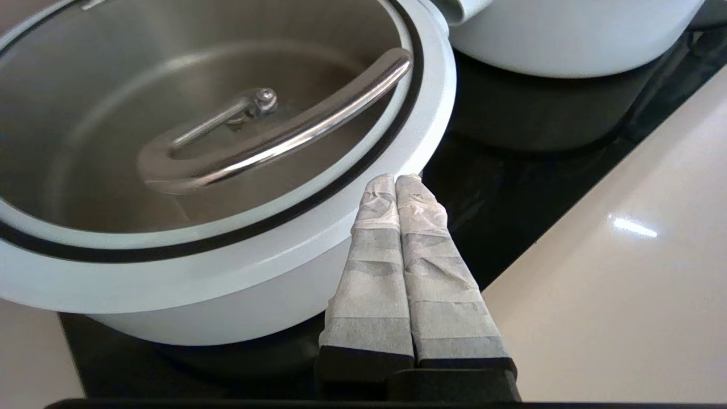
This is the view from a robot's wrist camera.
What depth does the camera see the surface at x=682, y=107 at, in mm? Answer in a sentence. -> The surface at x=682, y=107 has a depth from the camera of 388 mm.
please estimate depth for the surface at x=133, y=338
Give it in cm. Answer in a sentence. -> The estimated depth of the surface at x=133, y=338 from the camera is 26.1 cm.
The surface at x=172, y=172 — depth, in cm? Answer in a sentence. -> From the lens, the surface at x=172, y=172 is about 12.1 cm away.
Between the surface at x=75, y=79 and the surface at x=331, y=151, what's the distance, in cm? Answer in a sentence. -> From the surface at x=75, y=79 to the surface at x=331, y=151 it is 22.6 cm.
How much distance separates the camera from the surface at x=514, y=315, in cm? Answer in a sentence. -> The estimated depth of the surface at x=514, y=315 from the camera is 27.4 cm.
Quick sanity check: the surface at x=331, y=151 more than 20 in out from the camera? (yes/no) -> No
